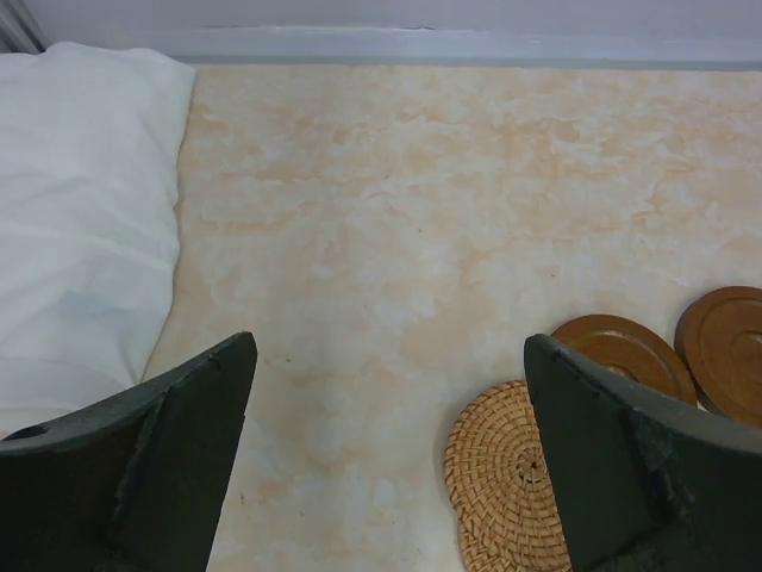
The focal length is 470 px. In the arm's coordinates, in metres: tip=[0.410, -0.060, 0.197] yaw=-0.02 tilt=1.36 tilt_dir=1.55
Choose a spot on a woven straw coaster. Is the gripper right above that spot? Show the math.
Woven straw coaster: at (495, 471)
Going straight down, the gripper lands at: (389, 443)
Offset right in the image ~ 0.065 m
Offset up in the image ~ -0.018 m
Image right, in the arm's axes = (cos(yaw), sin(yaw)) = (cos(-0.02), sin(-0.02)) = (1.000, -0.020)
Image up, in the arm's axes = (-sin(yaw), cos(yaw)) = (0.020, 1.000)
Move = offset right * image right + offset up * image up = 0.065 * (1.000, -0.020) + (-0.018) * (0.020, 1.000) = (0.065, -0.019) m
Goal = tip + move = (0.410, -0.060) + (0.065, -0.019) = (0.475, -0.079) m
Distance to move = sqrt(0.065**2 + (-0.019)**2) = 0.068 m
Lined up (within 0.02 m)? 0.068 >= 0.02, so no
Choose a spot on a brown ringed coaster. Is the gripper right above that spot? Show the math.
Brown ringed coaster: at (612, 340)
Going straight down, the gripper lands at: (389, 443)
Offset right in the image ~ 0.157 m
Offset up in the image ~ 0.070 m
Image right, in the arm's axes = (cos(yaw), sin(yaw)) = (cos(-0.02), sin(-0.02)) = (1.000, -0.020)
Image up, in the arm's axes = (-sin(yaw), cos(yaw)) = (0.020, 1.000)
Move = offset right * image right + offset up * image up = 0.157 * (1.000, -0.020) + 0.070 * (0.020, 1.000) = (0.158, 0.067) m
Goal = tip + move = (0.410, -0.060) + (0.158, 0.067) = (0.568, 0.007) m
Distance to move = sqrt(0.158**2 + 0.067**2) = 0.172 m
Lined up (within 0.02 m)? 0.172 >= 0.02, so no
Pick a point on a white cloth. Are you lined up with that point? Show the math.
White cloth: at (93, 118)
Going straight down, the gripper lands at: (389, 443)
Offset right in the image ~ -0.242 m
Offset up in the image ~ 0.239 m
Image right, in the arm's axes = (cos(yaw), sin(yaw)) = (cos(-0.02), sin(-0.02)) = (1.000, -0.020)
Image up, in the arm's axes = (-sin(yaw), cos(yaw)) = (0.020, 1.000)
Move = offset right * image right + offset up * image up = -0.242 * (1.000, -0.020) + 0.239 * (0.020, 1.000) = (-0.237, 0.244) m
Goal = tip + move = (0.410, -0.060) + (-0.237, 0.244) = (0.173, 0.184) m
Distance to move = sqrt((-0.237)**2 + 0.244**2) = 0.340 m
Lined up (within 0.02 m)? 0.340 >= 0.02, so no
